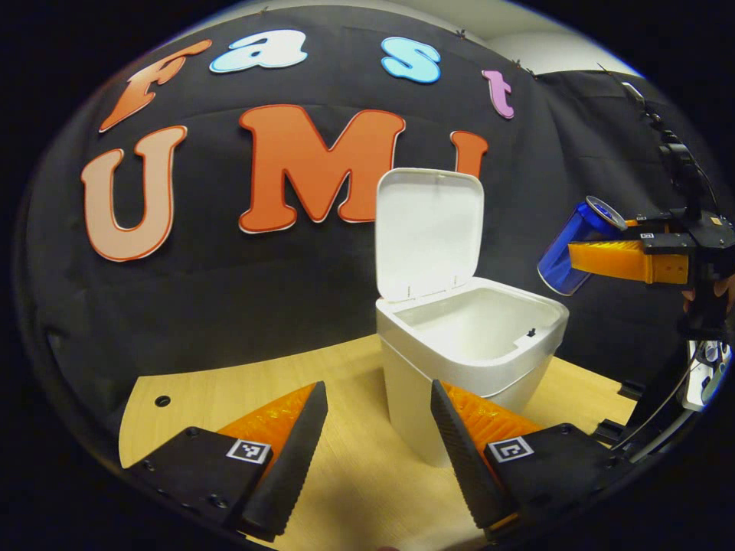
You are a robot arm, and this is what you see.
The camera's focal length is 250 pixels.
**Check which of the surface at (x=217, y=327) and the bin at (x=472, y=337) is farther from the camera. Tell me briefly.**
I think the surface at (x=217, y=327).

**What's the camera depth reading for the black cloth wall at (x=253, y=283)? In centimeters, please. Tell me briefly.**
The depth is 47.7 cm.

**I want to know how far the wooden desktop at (x=224, y=393) is from the camera. In centimeters, please. Tell me briefly.**
Estimated at 42.9 cm.

